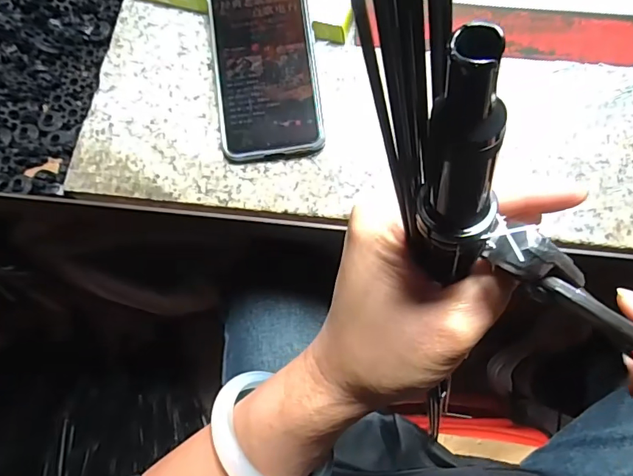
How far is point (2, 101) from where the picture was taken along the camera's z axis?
416mm

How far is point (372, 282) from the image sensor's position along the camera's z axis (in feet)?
0.545

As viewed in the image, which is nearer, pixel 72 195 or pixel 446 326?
pixel 446 326

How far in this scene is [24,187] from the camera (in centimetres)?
39.9

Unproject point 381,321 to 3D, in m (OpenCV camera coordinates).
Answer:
(0.024, 0.030, 0.164)

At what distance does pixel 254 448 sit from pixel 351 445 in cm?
25.3

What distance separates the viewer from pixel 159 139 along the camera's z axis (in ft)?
1.255

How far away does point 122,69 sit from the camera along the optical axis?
0.409m

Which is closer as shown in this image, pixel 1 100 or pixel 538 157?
pixel 538 157

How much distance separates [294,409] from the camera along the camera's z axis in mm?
195

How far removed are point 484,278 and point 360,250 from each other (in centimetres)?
4.6

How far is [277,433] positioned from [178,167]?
0.234 m

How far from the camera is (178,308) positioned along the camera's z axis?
2.785 feet

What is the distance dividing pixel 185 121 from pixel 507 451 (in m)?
0.486

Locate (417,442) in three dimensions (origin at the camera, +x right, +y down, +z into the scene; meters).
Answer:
(0.107, 0.213, 0.463)

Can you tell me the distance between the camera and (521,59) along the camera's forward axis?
35.9cm

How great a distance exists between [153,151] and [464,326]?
11.69 inches

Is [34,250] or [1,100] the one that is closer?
[1,100]

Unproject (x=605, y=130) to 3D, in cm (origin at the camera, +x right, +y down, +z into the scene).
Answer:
(22.3, -8.3, 33.1)

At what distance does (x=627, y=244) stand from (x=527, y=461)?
290mm

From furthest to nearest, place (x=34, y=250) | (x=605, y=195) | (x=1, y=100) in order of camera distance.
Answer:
(x=34, y=250) > (x=1, y=100) > (x=605, y=195)

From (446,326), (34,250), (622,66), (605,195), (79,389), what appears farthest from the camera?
(79,389)

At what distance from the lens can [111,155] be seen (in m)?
0.384
